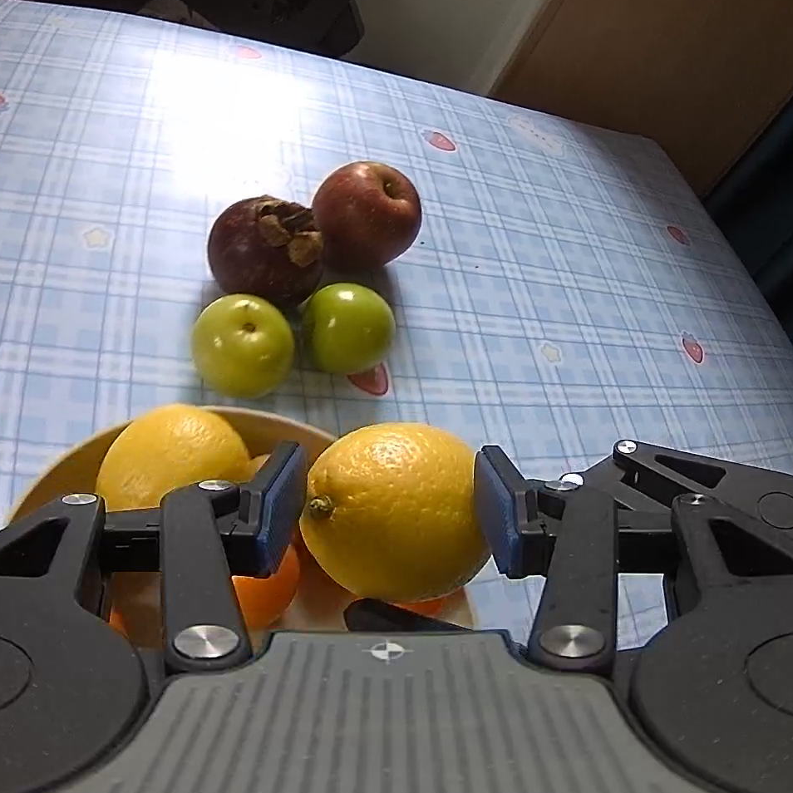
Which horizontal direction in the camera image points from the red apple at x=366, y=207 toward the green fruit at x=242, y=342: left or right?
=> Left.
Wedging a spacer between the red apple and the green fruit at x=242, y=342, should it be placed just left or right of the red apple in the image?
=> Left.
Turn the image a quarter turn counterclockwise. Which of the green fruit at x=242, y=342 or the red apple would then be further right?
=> The green fruit.
